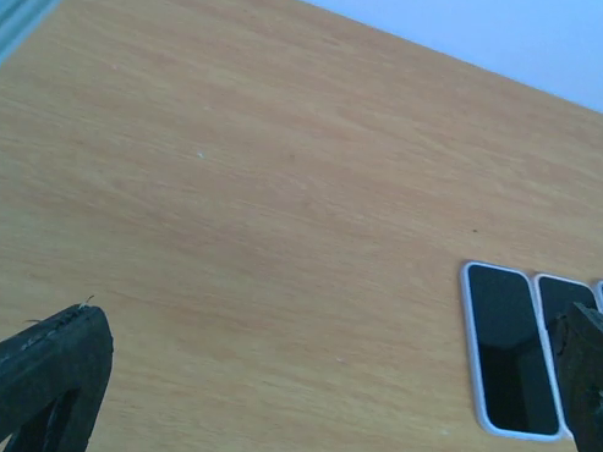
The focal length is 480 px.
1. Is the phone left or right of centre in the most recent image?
Right
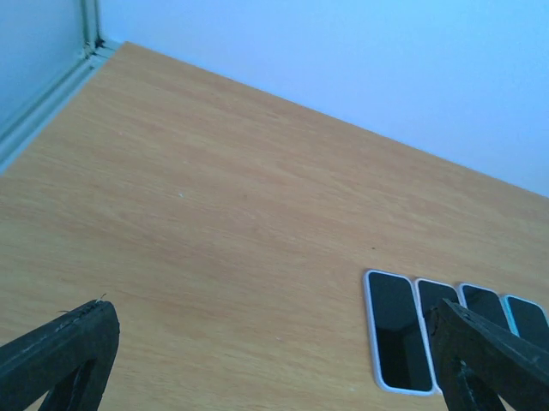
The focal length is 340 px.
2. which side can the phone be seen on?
Right
